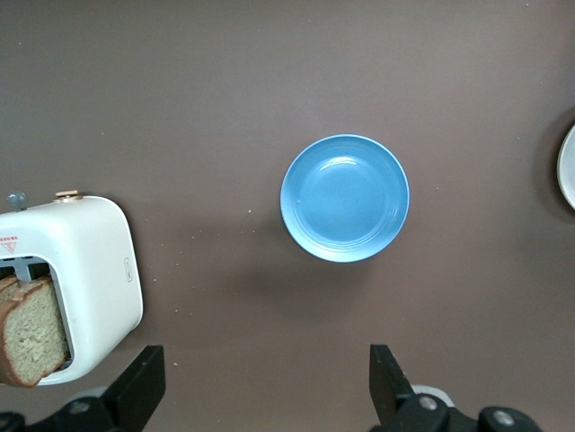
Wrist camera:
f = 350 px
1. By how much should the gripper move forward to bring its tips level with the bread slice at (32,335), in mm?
Approx. 218 mm.
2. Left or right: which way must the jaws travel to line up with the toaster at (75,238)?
Left.
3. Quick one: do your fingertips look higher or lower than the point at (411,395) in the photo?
Higher.
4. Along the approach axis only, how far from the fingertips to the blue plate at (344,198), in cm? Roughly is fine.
Approx. 40 cm.
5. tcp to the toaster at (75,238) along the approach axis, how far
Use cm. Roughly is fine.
Approx. 26 cm.
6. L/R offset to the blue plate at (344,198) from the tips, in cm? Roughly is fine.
Right by 10 cm.
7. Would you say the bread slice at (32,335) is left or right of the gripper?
Left.
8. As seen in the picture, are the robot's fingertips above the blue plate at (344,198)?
No.
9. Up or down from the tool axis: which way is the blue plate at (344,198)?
Up.
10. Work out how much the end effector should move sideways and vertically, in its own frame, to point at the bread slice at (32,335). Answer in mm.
Left by 281 mm; down by 87 mm.
